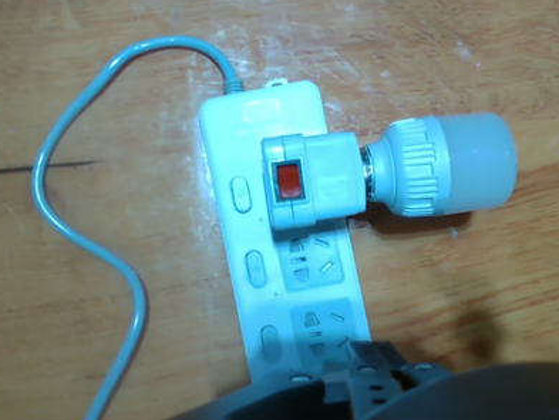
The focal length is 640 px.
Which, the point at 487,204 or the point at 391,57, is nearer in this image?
the point at 487,204

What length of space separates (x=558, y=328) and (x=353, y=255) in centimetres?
12.9

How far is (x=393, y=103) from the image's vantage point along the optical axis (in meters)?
0.394

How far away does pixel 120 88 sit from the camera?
0.389m

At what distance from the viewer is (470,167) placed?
30.2cm

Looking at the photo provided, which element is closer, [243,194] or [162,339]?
[243,194]

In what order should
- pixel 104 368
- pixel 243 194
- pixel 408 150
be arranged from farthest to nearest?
1. pixel 104 368
2. pixel 243 194
3. pixel 408 150

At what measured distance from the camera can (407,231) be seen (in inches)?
15.36

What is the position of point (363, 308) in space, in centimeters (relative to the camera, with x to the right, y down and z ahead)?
(4.6, 5.4, 35.7)

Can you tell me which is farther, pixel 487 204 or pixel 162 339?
pixel 162 339

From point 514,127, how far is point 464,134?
0.352ft

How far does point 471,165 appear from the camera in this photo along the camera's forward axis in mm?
302

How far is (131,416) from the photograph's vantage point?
38.0 cm

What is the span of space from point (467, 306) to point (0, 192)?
0.288 meters

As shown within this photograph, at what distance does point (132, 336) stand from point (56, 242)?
0.240 feet

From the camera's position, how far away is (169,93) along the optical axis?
0.390 m

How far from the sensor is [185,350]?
0.383 metres

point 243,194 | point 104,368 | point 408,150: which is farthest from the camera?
point 104,368

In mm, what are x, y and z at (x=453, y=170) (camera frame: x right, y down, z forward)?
(80, -18, 300)

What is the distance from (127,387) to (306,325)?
4.61 inches

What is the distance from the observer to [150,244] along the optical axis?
15.17 inches

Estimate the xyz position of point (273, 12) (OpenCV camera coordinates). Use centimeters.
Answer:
(-0.4, -12.1, 39.4)

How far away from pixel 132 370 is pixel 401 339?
162 mm
